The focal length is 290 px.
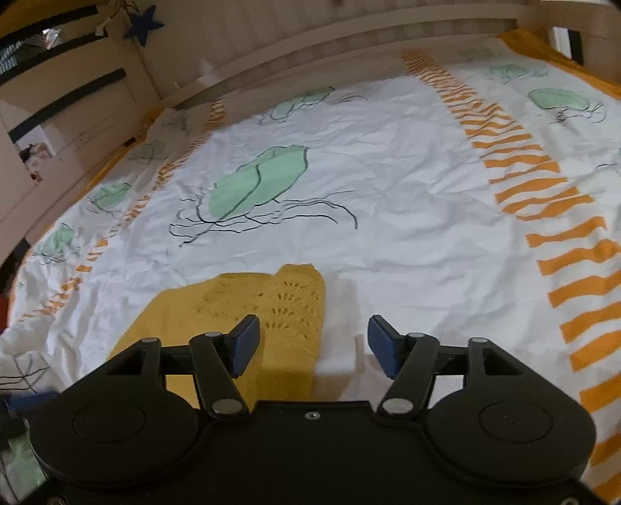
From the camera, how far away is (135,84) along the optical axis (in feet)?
3.628

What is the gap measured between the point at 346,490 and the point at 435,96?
63.8cm

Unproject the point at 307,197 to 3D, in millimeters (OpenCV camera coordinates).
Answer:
(-8, -77, 378)

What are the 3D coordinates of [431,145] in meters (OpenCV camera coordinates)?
(0.168, -0.158, 0.371)

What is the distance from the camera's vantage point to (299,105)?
0.800 m

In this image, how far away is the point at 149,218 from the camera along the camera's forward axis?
570 millimetres

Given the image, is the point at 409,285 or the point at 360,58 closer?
the point at 409,285

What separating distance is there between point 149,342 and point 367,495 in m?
0.080

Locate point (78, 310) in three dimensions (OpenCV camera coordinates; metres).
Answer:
(-0.424, 0.099, 0.387)

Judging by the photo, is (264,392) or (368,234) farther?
(368,234)

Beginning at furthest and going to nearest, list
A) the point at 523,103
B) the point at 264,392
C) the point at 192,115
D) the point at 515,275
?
the point at 192,115
the point at 523,103
the point at 515,275
the point at 264,392

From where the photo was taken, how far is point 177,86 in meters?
1.209

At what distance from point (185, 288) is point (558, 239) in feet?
1.186

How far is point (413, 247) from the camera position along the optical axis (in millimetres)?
243

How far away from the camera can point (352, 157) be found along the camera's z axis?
41.8 centimetres

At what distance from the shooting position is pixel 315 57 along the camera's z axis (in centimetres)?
103.3

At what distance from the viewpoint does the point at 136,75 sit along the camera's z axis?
3.589 feet

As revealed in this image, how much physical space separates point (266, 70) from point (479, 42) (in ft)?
3.005

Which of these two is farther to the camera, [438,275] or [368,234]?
[368,234]

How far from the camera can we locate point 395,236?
260 mm

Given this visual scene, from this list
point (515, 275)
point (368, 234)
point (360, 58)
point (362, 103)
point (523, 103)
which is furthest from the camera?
point (360, 58)

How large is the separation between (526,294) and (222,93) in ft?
4.737

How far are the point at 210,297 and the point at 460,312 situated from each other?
20.5 cm
